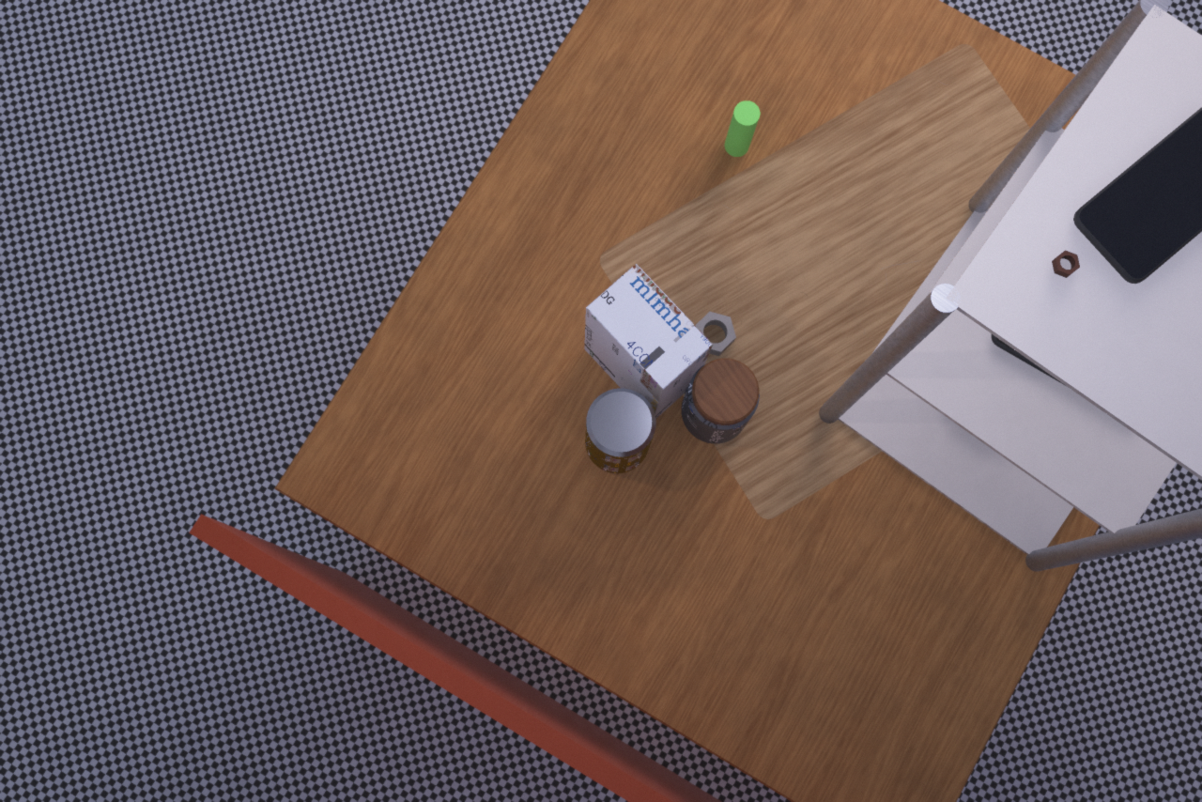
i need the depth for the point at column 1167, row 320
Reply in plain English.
It's about 0.97 m away.
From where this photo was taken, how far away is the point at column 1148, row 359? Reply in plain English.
Somewhere near 0.97 m.
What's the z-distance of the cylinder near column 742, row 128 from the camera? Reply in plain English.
The camera is 1.39 m from the cylinder near column 742, row 128.
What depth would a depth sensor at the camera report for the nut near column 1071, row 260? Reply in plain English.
It's about 0.98 m away.
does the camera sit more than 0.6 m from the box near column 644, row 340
yes
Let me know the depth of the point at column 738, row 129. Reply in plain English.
1.40 m, roughly.
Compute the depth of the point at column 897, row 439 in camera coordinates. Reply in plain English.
The point at column 897, row 439 sits about 1.41 m away.
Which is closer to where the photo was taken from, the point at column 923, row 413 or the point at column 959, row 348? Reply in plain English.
The point at column 959, row 348 sits closer.
